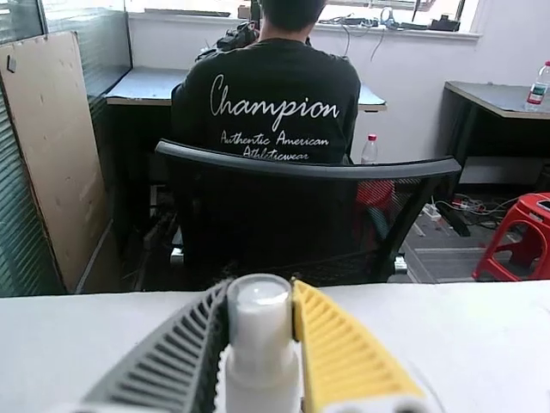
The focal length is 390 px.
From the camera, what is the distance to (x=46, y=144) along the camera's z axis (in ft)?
3.433

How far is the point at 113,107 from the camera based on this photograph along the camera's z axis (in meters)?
1.677

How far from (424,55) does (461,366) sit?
1.930m

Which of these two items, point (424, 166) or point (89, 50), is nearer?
point (424, 166)

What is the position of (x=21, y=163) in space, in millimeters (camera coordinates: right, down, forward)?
(-614, -105, 937)

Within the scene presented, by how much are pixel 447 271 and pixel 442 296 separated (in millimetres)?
1319

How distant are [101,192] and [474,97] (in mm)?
1737

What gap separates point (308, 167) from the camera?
58.8 centimetres

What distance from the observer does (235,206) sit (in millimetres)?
677

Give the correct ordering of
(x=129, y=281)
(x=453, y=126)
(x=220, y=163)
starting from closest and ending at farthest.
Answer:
(x=220, y=163) → (x=129, y=281) → (x=453, y=126)

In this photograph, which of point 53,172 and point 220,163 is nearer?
point 220,163

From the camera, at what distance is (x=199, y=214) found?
2.322 ft

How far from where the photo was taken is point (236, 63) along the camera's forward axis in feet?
2.758

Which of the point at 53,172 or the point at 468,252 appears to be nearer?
the point at 53,172

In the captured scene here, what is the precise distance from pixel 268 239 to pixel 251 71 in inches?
14.46

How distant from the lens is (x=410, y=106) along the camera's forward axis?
218.8 centimetres

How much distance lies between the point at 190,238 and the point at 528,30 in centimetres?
217.9

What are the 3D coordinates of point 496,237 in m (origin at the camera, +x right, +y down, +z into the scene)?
(0.958, 0.133, 1.695)

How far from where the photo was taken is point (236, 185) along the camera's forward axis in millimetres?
640

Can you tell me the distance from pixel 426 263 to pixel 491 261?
277 millimetres

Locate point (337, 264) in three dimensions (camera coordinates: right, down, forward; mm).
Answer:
(125, 118, 798)

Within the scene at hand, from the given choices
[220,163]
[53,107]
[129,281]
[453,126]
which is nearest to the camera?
[220,163]

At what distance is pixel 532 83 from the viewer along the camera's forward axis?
2149 millimetres
